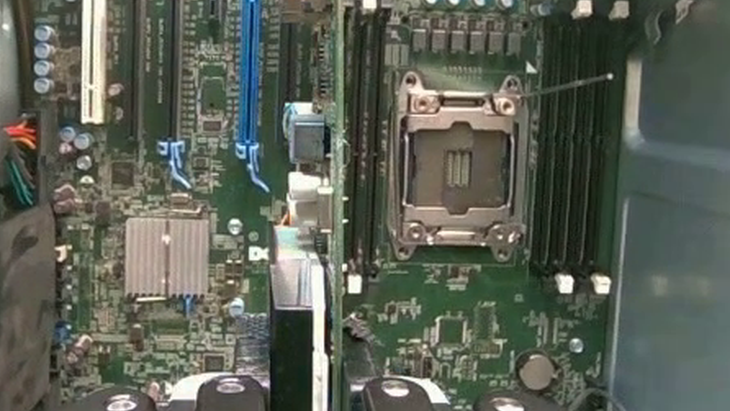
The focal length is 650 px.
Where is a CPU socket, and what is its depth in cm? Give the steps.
Pixel: (459, 141)
Opposite edges: (455, 244), (460, 92)
Span in the image = √((460 - 455)² + (244 - 92)²) = 152 px
Physical span ≈ 8.3 cm
Distance from the camera = focal length · physical span / span in the image = 650 · 8.3 / 152 = 35.5 cm
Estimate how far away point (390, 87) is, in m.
0.348
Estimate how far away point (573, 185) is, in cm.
35.5
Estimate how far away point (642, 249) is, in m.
0.336
